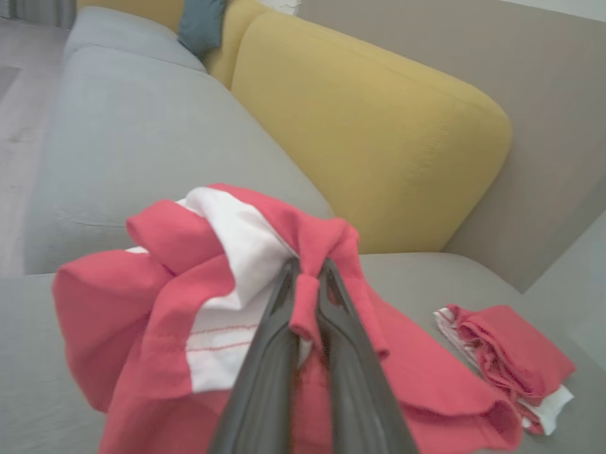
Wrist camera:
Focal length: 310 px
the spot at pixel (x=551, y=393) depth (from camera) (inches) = 14
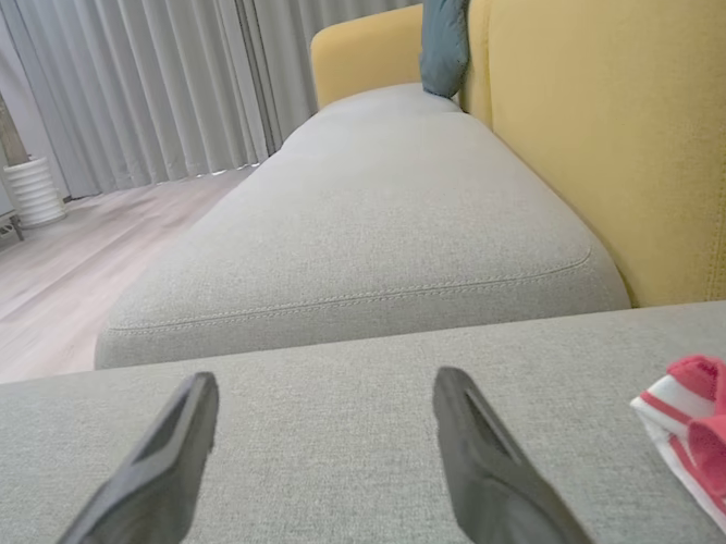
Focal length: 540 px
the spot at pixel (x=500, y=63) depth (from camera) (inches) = 49
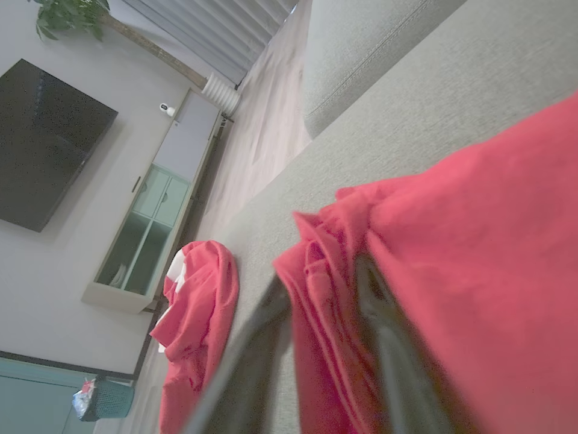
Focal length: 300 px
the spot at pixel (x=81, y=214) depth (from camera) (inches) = 90
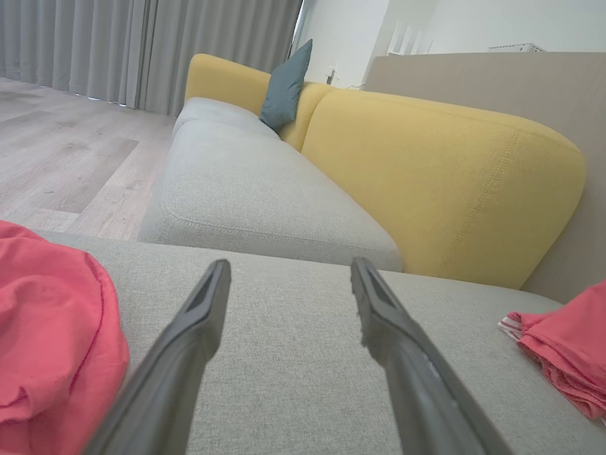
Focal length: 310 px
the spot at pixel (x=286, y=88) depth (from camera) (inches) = 70
